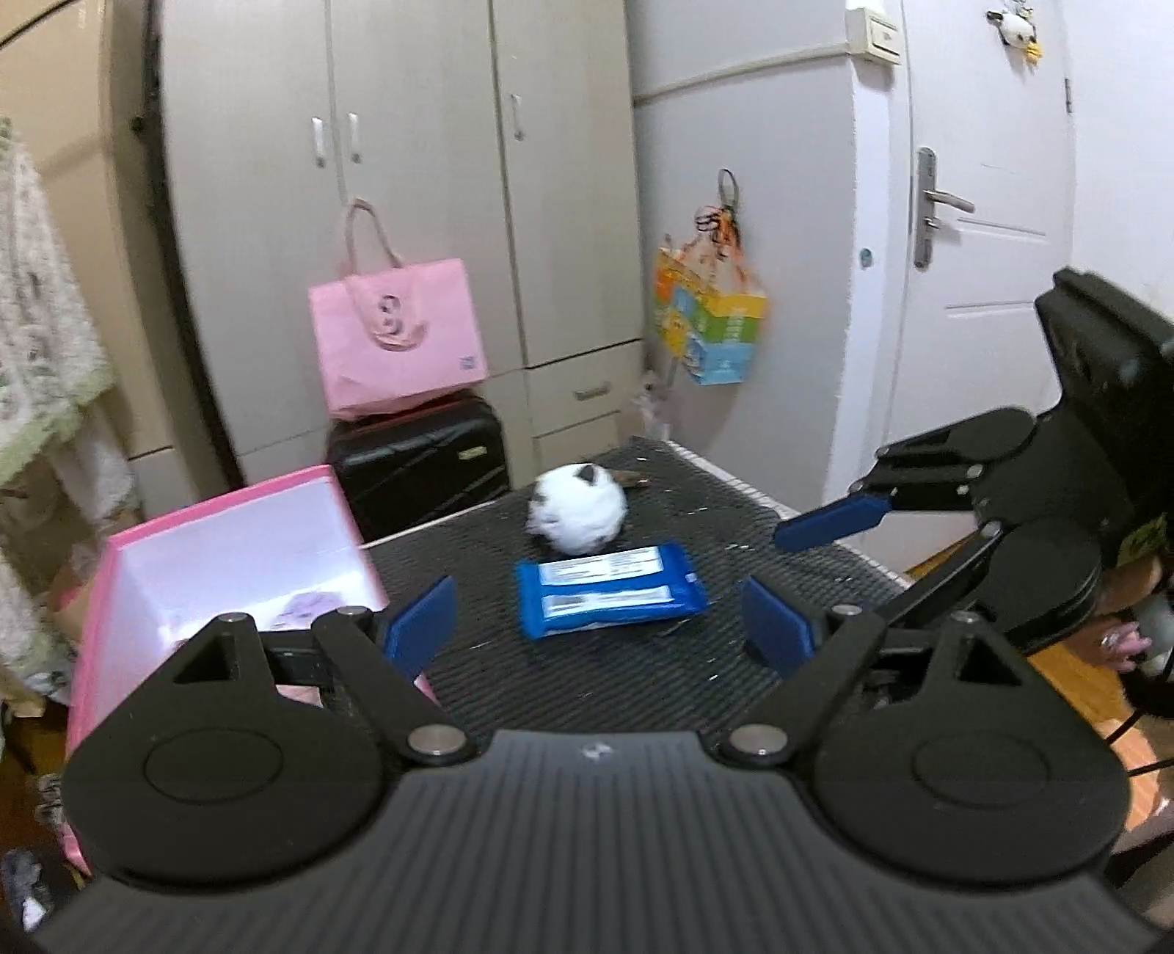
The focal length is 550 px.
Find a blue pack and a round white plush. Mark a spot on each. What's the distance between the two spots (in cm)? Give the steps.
Blue pack: pixel (609, 599), depth ~ 38.5 cm
Round white plush: pixel (580, 509), depth ~ 43.1 cm
Gap in the image plane ~ 6.4 cm
Depth gap = 43.1 - 38.5 = 4.6 cm
Distance = sqrt(gap in the image plane**2 + depth gap**2) = sqrt(6.4**2 + 4.6**2) = 7.9 cm
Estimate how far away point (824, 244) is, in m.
0.820
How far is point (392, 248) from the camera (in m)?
1.004
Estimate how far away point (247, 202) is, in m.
0.809
